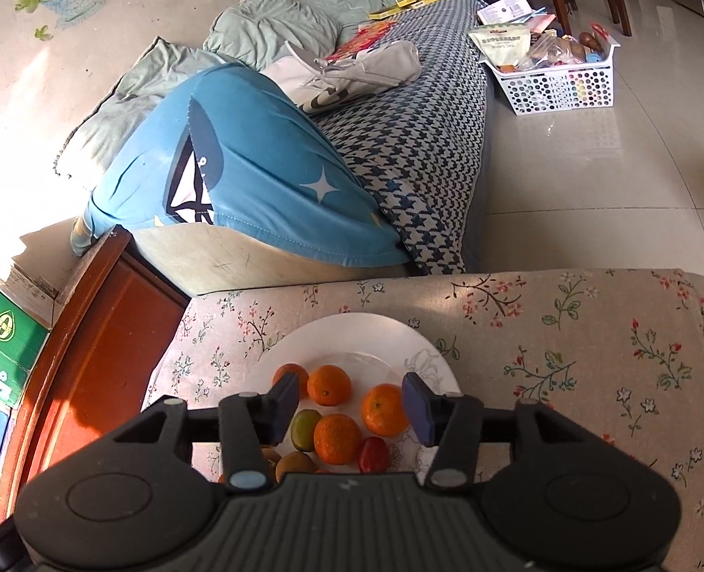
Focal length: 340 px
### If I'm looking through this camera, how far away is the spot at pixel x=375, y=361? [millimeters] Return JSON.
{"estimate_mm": 235}

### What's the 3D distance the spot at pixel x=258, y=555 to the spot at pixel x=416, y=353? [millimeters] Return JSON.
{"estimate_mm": 186}

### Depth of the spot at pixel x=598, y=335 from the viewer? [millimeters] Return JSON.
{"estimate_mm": 166}

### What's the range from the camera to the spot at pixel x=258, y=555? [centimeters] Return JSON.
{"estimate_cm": 3.6}

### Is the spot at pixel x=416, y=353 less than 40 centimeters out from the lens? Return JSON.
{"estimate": true}

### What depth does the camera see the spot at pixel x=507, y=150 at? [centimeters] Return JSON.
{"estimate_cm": 83.5}

